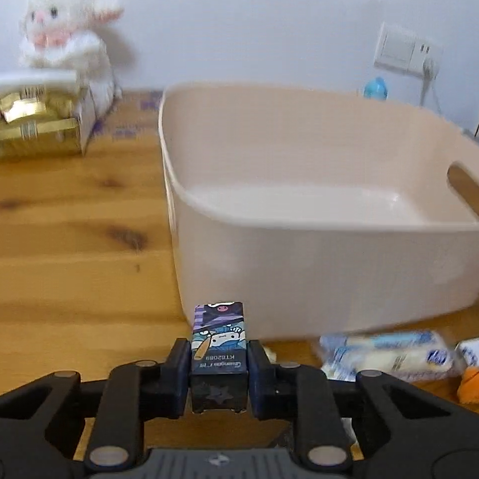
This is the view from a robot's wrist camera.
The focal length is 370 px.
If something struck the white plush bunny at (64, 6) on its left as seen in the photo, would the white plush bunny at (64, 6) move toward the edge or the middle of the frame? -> the middle
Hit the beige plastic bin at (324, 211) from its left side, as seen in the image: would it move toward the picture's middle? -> no
